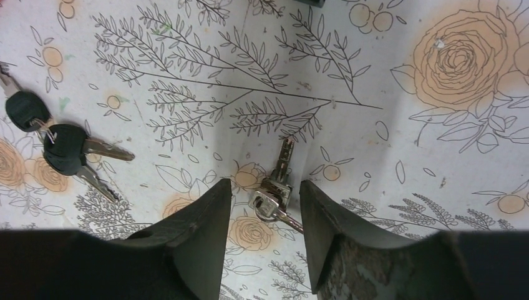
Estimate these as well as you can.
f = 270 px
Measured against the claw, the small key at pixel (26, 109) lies left.
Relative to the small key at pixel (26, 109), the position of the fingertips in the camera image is lower.
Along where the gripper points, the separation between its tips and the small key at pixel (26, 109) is 4.4 centimetres.
